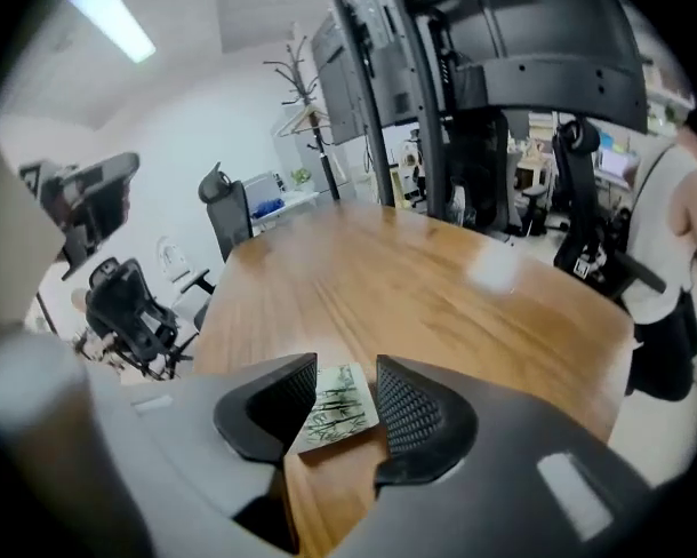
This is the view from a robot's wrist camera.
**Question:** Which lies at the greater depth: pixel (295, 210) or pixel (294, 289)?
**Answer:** pixel (295, 210)

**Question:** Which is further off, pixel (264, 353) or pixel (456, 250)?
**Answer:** pixel (456, 250)

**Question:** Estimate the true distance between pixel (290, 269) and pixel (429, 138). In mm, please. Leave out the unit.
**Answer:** 429

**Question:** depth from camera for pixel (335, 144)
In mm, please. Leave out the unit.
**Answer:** 790

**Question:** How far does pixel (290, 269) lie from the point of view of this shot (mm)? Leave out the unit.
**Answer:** 372

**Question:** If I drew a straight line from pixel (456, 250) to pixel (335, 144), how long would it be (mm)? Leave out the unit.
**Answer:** 898

